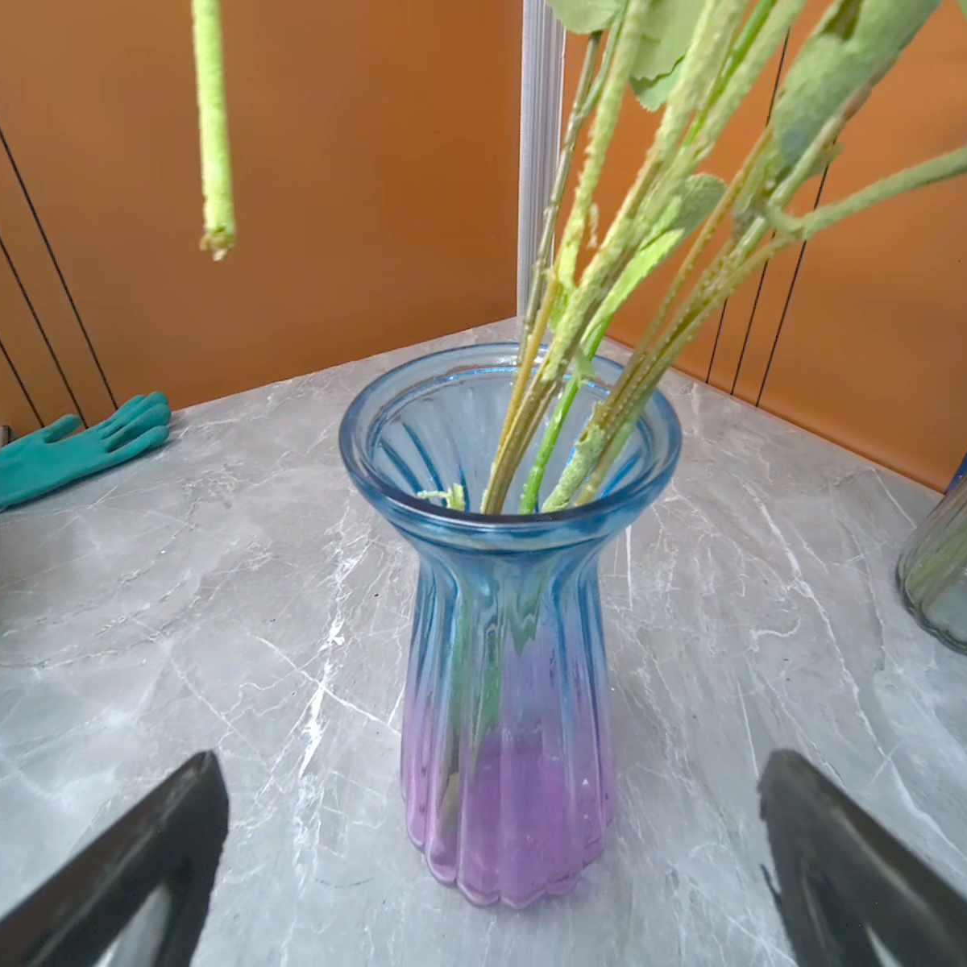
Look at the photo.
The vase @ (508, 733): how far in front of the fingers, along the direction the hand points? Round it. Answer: approx. 0.07 m
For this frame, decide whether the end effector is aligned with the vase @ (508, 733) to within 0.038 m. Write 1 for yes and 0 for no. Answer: 0
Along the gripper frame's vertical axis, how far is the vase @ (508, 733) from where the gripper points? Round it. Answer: down: 0.08 m
